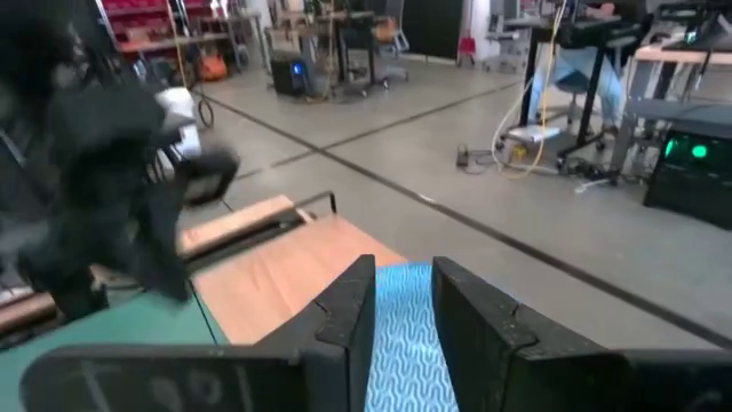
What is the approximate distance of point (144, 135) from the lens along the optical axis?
0.241 metres

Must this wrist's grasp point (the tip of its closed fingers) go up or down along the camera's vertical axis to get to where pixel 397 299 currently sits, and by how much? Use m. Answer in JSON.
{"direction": "down", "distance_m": 0.039}

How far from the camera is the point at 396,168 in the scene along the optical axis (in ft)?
10.228

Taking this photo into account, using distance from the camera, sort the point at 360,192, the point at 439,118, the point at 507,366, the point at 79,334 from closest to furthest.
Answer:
the point at 507,366
the point at 79,334
the point at 360,192
the point at 439,118

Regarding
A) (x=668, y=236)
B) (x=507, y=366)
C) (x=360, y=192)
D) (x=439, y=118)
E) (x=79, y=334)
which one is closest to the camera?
(x=507, y=366)

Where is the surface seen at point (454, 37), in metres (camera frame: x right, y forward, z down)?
(1.201, 5.497, -2.556)

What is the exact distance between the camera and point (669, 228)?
2239mm

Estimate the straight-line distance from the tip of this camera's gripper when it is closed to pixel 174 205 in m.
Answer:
0.222

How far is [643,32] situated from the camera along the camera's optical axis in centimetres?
268.5

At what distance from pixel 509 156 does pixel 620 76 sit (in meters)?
1.018

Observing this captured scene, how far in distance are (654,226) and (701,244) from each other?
240 millimetres

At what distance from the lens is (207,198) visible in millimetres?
337

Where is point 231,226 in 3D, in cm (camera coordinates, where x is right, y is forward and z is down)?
(-30.3, 79.1, 3.5)

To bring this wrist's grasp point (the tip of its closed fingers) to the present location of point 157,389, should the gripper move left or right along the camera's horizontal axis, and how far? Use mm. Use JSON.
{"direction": "left", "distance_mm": 31}

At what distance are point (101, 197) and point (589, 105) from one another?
3.535 meters

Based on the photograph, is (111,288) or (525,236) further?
(525,236)

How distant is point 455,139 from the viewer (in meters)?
3.663

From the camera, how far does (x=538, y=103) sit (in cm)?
329.2

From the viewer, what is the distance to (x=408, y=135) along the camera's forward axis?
12.329 ft

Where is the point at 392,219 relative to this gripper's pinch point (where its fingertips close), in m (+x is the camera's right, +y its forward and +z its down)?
(0.116, 2.344, 0.046)

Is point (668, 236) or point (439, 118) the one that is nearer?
point (668, 236)

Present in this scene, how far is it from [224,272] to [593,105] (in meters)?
3.423

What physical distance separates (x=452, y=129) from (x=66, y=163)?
386.9cm

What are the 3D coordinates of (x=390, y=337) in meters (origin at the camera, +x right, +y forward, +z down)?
(0.010, 0.229, 0.079)

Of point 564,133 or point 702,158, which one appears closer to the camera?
point 702,158

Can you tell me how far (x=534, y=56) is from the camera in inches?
121.62

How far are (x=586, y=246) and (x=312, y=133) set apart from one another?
2.739 metres
